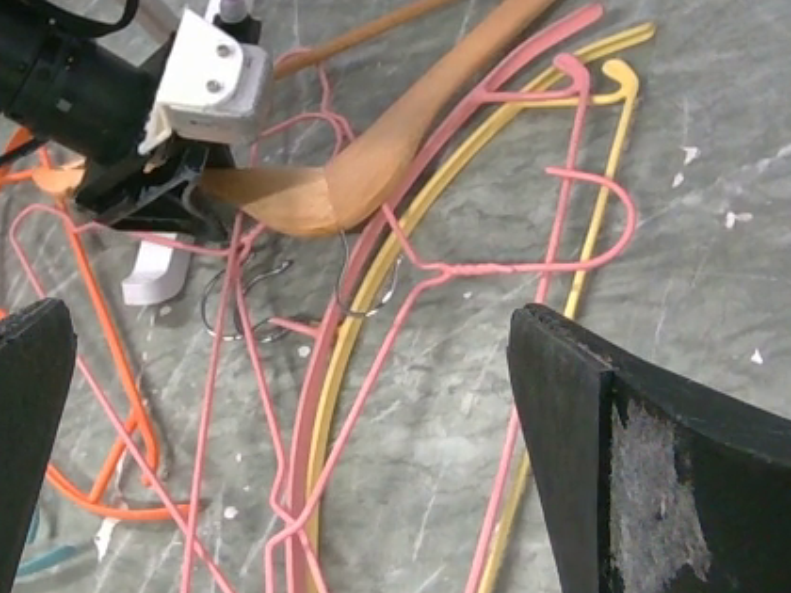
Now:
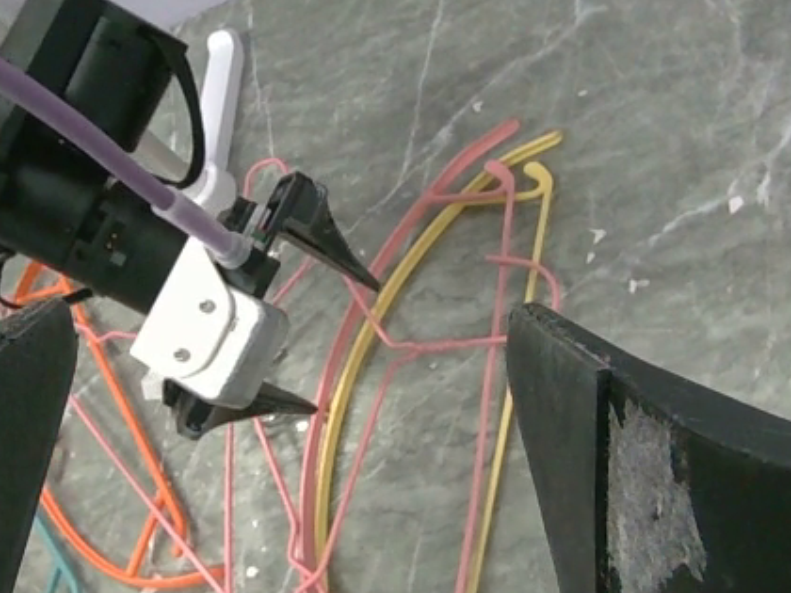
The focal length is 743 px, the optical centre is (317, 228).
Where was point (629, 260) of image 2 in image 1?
[729, 188]
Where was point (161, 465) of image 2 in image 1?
[137, 380]
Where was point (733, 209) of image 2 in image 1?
out of view
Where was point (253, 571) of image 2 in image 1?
[232, 512]
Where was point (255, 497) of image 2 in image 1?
[241, 428]
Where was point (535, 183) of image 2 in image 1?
[616, 85]
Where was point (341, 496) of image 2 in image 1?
[340, 437]
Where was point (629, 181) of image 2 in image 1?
[738, 91]
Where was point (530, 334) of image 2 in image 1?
on the gripper
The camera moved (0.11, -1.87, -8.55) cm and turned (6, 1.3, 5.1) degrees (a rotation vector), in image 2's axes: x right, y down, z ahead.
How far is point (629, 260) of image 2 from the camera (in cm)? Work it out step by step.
In image 1: (729, 188)
Lens distortion: small
Without the rotation = (729, 188) rotated by (-6, -1.3, -5.1) degrees = (705, 231)
Disparity in x = 705 - 629 = 76 px
Pixels from centre = 705 - 317 = 388 px
Depth = (focal length * move right - pixels from centre * move ahead) / disparity = (743 * 0.11 - 388 * (-8.55)) / 76 = (81.73 - (-3317.4)) / 76 = 3399.13 / 76 = 44.7 cm
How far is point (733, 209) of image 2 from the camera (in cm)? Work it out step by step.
In image 1: out of view, so can't triangulate
Depth by eye ≈ 42.9 cm
